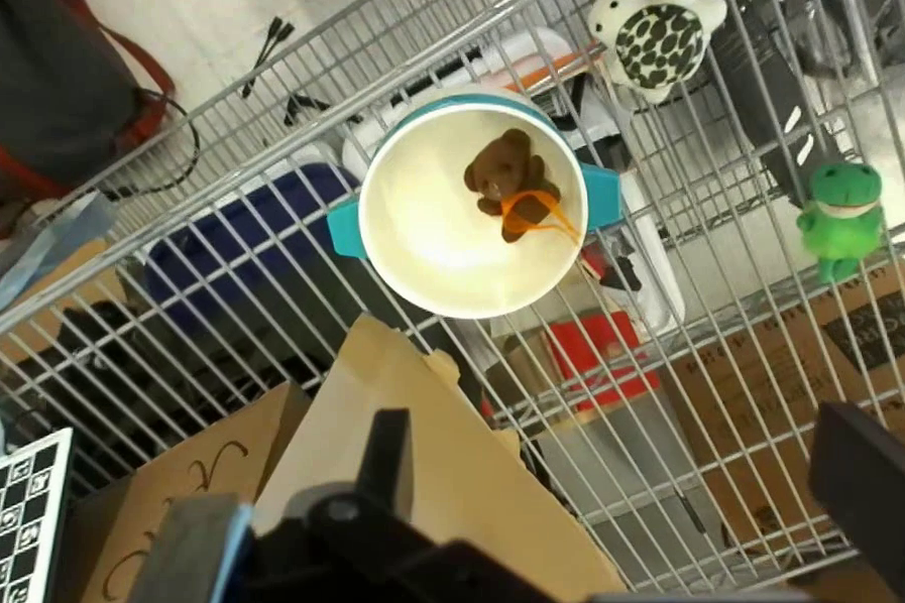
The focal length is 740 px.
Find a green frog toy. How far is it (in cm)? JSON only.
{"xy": [840, 218], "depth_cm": 42.9}
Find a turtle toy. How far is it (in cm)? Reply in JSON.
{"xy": [655, 47], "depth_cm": 38.3}
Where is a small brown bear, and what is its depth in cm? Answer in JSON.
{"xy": [506, 172], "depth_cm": 41.5}
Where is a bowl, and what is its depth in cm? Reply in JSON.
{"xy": [418, 218], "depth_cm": 43.6}
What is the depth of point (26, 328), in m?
0.522
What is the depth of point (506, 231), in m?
0.437
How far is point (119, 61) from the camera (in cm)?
103.5
